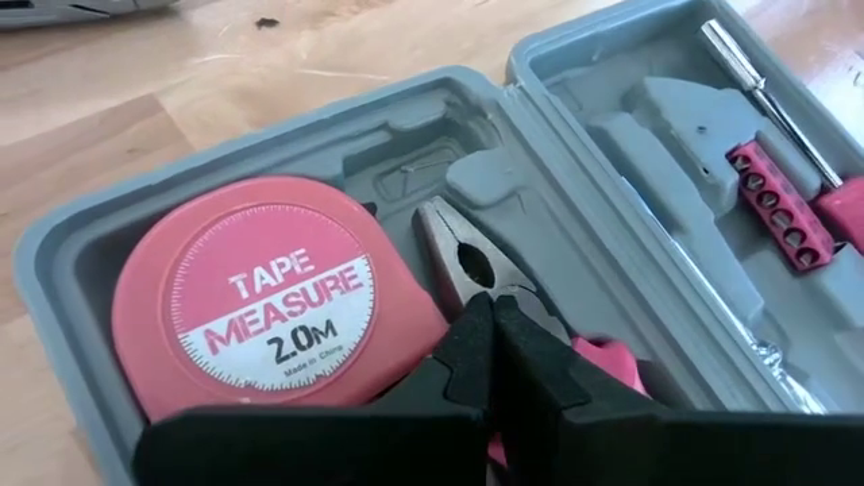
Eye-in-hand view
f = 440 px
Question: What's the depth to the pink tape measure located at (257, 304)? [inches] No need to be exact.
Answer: 3in

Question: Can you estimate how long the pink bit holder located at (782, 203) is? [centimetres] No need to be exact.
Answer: 5cm

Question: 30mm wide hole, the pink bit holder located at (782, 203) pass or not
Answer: yep

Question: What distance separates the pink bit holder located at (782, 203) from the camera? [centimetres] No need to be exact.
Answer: 15cm

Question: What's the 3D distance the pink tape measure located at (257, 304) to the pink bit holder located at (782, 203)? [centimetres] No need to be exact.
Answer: 17cm

